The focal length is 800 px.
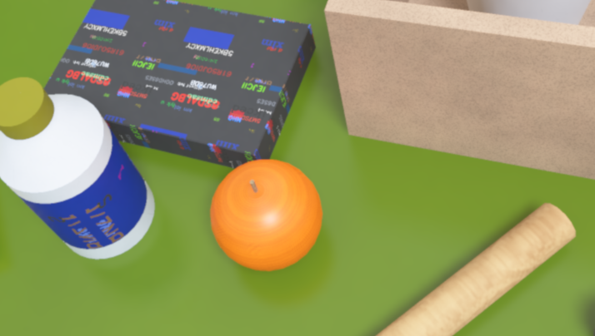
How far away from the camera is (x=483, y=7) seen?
1.544 feet

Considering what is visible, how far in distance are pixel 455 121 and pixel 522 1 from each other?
0.076 meters

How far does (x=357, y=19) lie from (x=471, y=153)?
0.128 m

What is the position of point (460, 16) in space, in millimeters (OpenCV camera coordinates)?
(80, -75, 393)

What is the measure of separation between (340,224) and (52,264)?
182 millimetres

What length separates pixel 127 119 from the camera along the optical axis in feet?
1.683

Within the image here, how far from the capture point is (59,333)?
474mm

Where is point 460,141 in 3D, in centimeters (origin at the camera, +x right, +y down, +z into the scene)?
(9.7, -1.6, 47.8)

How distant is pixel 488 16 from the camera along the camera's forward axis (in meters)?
0.390

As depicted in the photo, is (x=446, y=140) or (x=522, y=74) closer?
(x=522, y=74)

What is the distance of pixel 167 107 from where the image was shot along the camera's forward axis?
51.2cm

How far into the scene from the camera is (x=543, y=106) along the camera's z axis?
0.423 m

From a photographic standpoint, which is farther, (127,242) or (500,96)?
(127,242)

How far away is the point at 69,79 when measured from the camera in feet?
1.763

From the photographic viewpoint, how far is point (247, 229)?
429mm

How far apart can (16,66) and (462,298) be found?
0.366 metres
